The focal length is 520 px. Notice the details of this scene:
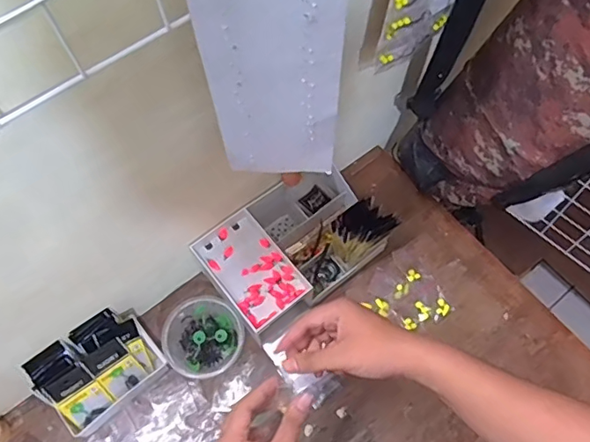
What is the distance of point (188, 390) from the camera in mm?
679

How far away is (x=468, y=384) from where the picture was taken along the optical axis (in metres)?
0.481

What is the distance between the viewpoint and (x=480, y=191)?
2.322 feet

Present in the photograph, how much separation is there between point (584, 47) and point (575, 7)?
0.036m

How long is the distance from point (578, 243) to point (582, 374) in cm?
39.4

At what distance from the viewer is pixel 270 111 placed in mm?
424

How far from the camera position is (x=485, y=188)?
69.1 centimetres

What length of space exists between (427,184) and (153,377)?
477 mm

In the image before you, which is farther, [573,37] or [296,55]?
[573,37]

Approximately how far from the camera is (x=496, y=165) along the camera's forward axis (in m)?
0.634

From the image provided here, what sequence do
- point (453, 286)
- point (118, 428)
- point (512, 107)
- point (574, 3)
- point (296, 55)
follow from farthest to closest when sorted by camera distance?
point (453, 286), point (118, 428), point (512, 107), point (574, 3), point (296, 55)

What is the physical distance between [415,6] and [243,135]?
20.7 centimetres

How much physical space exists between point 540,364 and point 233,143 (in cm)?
52.7

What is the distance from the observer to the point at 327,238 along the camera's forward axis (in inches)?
29.40

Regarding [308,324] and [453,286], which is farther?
[453,286]

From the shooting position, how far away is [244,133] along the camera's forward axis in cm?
45.1

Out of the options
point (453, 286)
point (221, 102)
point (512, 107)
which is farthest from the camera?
point (453, 286)

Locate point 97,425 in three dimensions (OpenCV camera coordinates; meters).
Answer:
(-0.253, 0.262, 0.669)

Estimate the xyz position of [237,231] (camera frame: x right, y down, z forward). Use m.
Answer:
(-0.076, 0.013, 0.691)

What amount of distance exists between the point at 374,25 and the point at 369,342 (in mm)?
324

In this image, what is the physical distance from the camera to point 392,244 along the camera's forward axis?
2.516 feet

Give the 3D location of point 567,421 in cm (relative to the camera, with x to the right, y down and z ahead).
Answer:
(22.8, 16.8, 43.8)

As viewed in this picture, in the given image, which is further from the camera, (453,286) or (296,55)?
(453,286)
